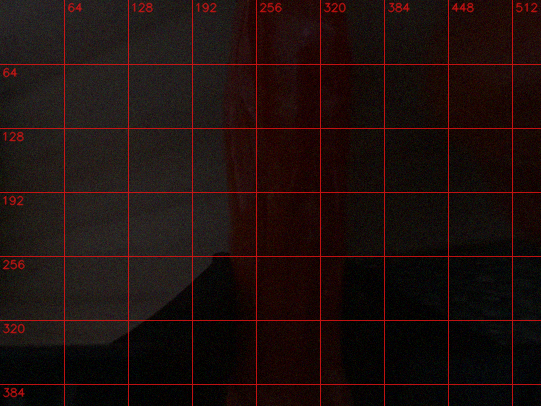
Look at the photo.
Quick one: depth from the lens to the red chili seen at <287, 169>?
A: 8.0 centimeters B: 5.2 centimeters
A: 8.0 centimeters
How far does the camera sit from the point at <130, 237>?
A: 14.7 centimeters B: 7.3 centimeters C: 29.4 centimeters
A: 14.7 centimeters
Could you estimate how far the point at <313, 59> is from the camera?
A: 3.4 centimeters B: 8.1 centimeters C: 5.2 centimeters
B: 8.1 centimeters
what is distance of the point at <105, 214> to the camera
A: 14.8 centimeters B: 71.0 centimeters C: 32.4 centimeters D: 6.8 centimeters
A: 14.8 centimeters
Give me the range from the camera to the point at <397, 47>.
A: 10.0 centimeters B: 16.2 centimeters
A: 10.0 centimeters
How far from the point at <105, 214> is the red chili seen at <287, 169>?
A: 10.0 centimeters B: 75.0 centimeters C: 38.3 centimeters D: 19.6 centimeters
A: 10.0 centimeters
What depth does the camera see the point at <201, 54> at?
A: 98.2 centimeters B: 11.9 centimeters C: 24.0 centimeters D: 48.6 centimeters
B: 11.9 centimeters
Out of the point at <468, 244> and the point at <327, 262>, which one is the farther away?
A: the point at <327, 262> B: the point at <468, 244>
B: the point at <468, 244>
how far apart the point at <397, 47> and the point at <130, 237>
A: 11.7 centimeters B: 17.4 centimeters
A: 11.7 centimeters
